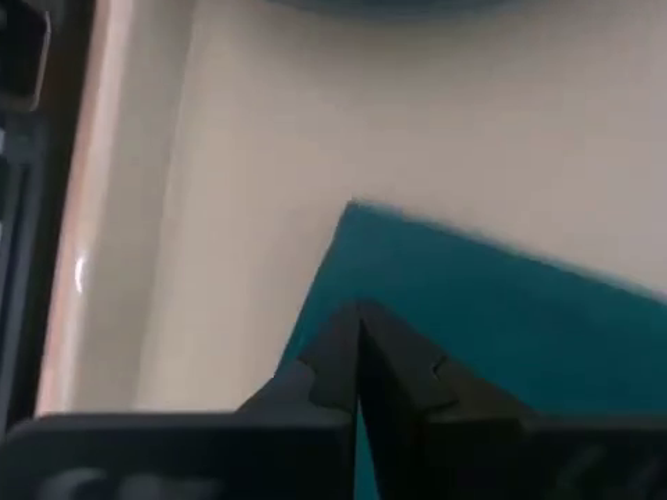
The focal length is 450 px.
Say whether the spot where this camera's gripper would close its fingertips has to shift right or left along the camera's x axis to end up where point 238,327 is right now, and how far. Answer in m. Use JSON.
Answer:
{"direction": "left", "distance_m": 0.041}

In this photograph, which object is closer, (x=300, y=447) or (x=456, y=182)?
(x=300, y=447)

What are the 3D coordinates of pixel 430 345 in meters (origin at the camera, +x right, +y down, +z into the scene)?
(0.018, 0.017, 0.083)

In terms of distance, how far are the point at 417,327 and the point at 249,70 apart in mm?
112

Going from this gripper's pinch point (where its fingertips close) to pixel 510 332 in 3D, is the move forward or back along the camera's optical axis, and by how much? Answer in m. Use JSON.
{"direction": "forward", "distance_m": 0.022}

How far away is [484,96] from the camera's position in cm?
14.5

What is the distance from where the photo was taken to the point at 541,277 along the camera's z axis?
0.132 m

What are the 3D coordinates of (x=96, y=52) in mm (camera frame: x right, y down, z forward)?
(-104, -87, 191)

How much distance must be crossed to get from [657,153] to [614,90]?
22 mm

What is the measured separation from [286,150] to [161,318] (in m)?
0.080

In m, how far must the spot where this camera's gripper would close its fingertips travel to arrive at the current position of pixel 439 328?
0.038

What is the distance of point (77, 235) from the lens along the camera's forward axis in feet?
0.513

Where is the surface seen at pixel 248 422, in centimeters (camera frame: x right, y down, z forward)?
(-0.7, 1.3, 3.5)

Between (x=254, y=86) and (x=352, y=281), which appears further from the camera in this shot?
(x=254, y=86)

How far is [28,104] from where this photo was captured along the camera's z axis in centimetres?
18.0

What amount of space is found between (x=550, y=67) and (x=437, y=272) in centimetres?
7.3

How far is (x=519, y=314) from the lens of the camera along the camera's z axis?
132mm

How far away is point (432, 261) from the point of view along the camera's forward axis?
14.0cm

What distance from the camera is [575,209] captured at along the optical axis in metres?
0.135

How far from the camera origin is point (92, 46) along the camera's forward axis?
0.194 metres

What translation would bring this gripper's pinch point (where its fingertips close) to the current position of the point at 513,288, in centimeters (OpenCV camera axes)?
(4.6, -0.7, 2.4)

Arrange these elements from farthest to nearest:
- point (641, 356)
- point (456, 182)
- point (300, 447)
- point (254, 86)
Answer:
point (254, 86)
point (456, 182)
point (641, 356)
point (300, 447)

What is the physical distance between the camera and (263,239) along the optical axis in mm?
161

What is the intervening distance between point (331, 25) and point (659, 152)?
112mm

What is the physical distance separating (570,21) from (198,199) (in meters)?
0.138

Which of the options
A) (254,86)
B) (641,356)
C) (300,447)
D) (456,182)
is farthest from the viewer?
(254,86)

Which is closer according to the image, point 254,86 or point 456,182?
point 456,182
